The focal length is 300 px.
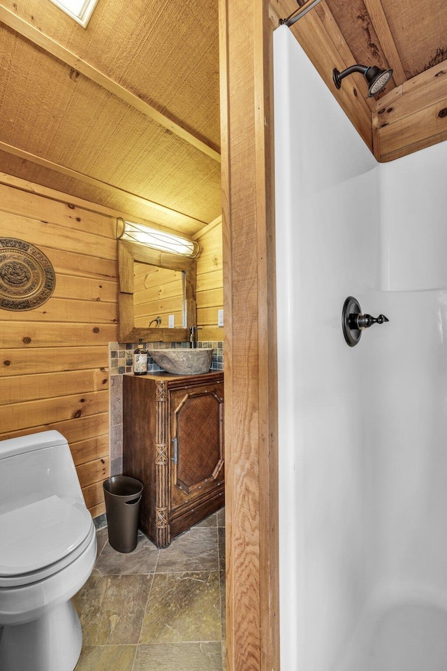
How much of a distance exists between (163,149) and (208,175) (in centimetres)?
35

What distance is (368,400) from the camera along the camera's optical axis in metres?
1.18

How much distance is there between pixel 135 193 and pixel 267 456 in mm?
1873

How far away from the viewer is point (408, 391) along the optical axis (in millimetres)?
1284

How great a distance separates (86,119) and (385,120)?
1.39m

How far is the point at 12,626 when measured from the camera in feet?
3.49

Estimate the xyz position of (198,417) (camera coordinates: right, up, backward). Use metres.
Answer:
(-0.16, -0.53, -1.97)

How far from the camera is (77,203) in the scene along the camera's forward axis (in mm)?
1870

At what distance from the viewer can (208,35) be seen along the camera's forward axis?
118 cm

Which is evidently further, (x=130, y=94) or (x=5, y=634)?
(x=130, y=94)

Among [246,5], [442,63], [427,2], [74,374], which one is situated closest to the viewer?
[246,5]

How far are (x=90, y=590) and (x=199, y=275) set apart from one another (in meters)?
2.11

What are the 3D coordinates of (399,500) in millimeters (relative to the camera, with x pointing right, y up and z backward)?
(734, -685, -1266)

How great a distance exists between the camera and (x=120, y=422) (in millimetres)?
2082

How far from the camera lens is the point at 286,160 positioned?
27.7 inches

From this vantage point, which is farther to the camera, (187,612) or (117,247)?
(117,247)

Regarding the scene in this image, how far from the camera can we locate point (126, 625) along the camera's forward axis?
1.30 m

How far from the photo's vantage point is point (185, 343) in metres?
2.55

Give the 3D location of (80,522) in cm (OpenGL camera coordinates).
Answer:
(-57, -75, -122)

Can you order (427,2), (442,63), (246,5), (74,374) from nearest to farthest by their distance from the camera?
(246,5) < (427,2) < (442,63) < (74,374)

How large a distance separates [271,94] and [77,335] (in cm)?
164

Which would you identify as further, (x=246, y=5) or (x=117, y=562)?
(x=117, y=562)

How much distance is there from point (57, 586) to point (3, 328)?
1.20m
